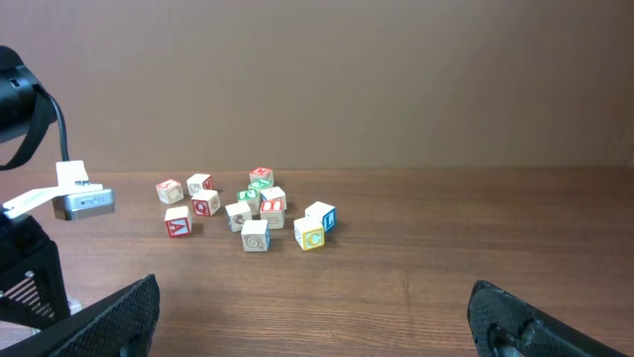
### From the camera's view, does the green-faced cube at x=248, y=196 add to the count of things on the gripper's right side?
No.

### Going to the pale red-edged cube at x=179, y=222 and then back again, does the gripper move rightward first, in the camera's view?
No.

